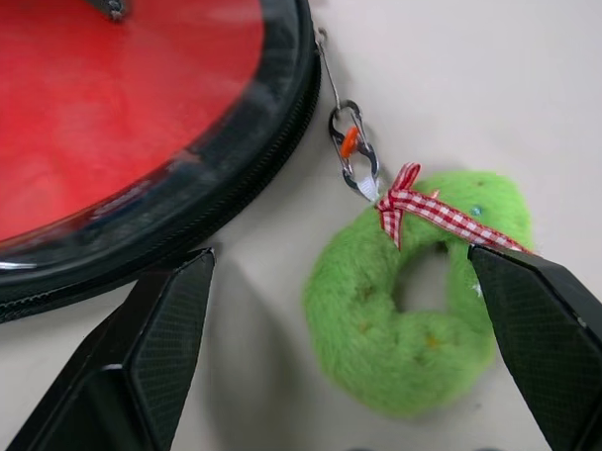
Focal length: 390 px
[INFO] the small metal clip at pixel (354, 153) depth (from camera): 12.9 centimeters
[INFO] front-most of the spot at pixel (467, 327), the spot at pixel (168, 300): the spot at pixel (168, 300)
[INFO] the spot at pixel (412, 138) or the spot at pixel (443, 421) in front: the spot at pixel (443, 421)
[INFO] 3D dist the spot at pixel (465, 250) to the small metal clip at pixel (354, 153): 4.7 centimeters
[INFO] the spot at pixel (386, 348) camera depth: 9.2 centimeters
